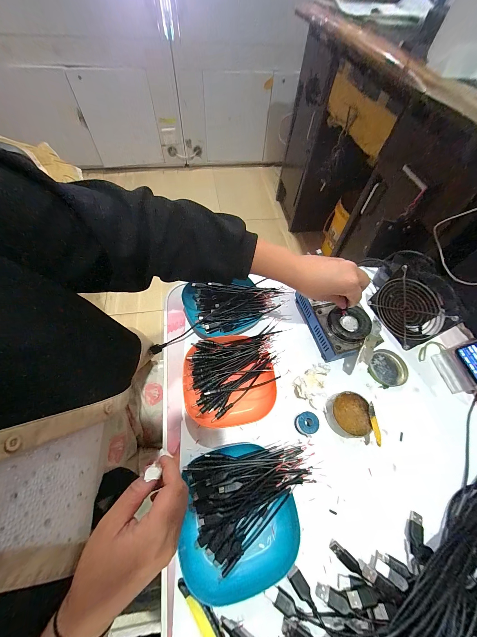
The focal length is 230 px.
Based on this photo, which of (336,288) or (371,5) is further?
(371,5)

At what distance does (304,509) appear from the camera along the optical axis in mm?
308

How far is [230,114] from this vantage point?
1.47 m

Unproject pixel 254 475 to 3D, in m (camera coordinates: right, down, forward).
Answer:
(0.020, 0.198, 0.294)

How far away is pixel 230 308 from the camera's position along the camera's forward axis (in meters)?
0.43

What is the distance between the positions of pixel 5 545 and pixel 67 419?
0.09m

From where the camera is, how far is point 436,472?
337 millimetres

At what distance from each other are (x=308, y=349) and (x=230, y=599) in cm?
32.8

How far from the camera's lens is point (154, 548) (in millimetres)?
196

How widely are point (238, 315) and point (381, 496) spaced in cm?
33.4

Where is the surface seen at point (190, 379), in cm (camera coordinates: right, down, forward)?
(-7.6, 9.6, 36.9)

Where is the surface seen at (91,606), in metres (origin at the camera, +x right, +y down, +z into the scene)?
(-0.118, 0.230, 0.187)

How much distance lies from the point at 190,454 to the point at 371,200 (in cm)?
84.9

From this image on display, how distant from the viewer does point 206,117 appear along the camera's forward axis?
1508mm

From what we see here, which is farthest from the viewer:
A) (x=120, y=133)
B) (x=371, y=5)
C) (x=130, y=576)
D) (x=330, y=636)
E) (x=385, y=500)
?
(x=120, y=133)

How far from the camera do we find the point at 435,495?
0.32 m

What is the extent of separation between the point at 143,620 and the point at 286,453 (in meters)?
0.42

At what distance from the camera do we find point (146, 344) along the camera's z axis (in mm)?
397

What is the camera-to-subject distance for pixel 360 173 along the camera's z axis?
0.97 metres

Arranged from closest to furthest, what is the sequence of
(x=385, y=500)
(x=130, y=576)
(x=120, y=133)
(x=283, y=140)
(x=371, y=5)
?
1. (x=130, y=576)
2. (x=385, y=500)
3. (x=371, y=5)
4. (x=120, y=133)
5. (x=283, y=140)

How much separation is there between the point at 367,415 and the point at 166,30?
1.78m

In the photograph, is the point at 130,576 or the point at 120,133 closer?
the point at 130,576

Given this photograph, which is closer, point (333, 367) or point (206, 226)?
point (206, 226)
